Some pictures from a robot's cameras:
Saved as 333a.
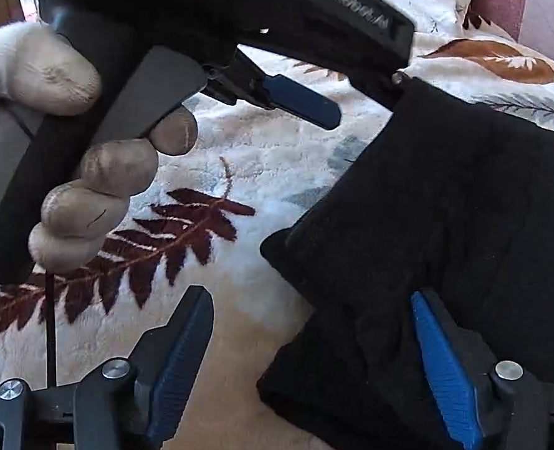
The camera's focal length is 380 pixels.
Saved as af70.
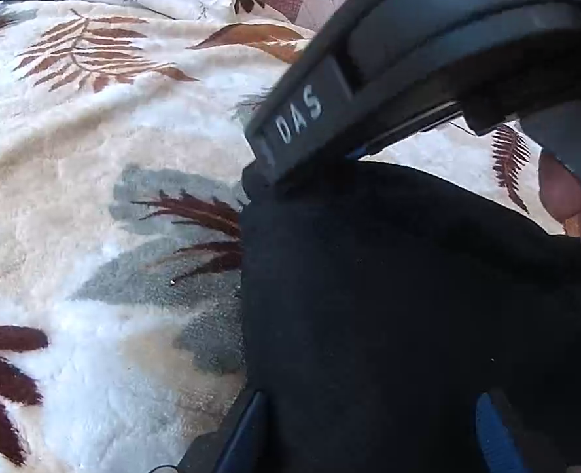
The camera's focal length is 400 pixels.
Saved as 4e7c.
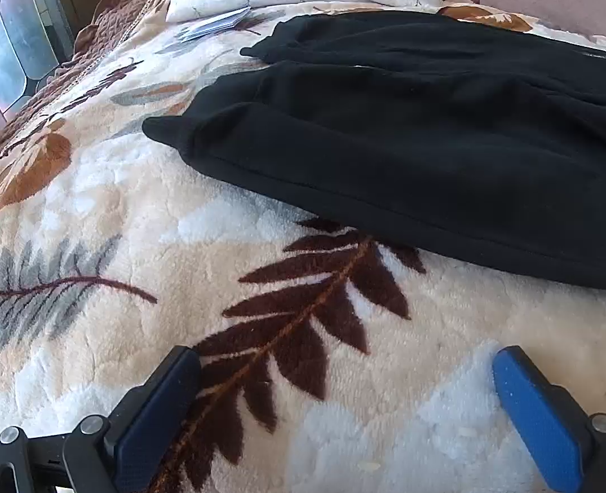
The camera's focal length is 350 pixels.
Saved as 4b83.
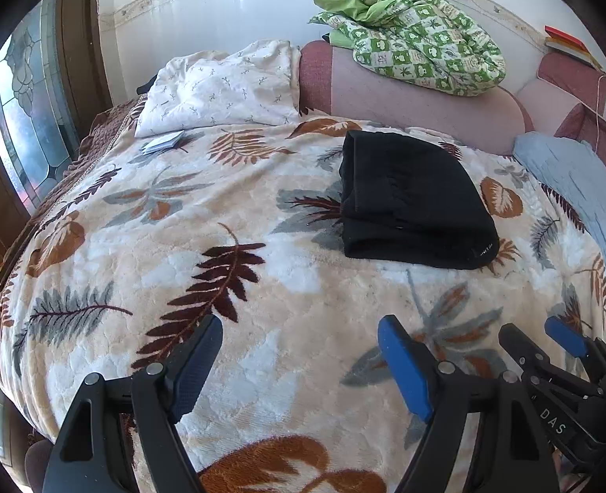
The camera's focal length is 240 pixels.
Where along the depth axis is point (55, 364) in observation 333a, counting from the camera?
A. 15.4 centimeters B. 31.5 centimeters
A
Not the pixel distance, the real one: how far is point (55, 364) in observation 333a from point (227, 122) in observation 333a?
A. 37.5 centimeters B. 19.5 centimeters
B
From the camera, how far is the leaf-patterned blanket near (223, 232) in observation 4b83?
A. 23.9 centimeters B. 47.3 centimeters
A
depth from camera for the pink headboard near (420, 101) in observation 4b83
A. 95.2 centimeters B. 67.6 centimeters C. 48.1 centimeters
C
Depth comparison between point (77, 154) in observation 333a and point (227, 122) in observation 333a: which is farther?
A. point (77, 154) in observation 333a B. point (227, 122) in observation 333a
B
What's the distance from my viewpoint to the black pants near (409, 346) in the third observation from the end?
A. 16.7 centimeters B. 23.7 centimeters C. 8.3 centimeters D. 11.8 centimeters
D
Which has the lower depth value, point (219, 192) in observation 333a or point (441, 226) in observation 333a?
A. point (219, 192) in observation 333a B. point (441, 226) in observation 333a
B
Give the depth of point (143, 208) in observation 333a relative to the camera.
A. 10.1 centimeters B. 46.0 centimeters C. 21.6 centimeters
C
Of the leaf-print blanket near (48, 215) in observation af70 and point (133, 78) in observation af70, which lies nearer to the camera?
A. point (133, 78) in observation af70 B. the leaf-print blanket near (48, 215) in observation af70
B
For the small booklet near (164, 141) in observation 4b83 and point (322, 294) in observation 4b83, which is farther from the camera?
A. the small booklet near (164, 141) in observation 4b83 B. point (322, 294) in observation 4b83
A
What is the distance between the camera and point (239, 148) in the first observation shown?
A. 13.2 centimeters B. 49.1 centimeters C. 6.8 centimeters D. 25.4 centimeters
D
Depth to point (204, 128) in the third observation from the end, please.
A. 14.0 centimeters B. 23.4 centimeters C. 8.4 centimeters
B
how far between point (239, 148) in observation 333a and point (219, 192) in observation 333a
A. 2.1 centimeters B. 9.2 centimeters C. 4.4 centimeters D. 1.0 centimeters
C
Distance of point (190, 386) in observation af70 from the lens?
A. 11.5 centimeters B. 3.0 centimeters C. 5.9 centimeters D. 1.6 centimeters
A
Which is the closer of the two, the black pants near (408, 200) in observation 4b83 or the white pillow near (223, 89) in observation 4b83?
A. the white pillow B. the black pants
B
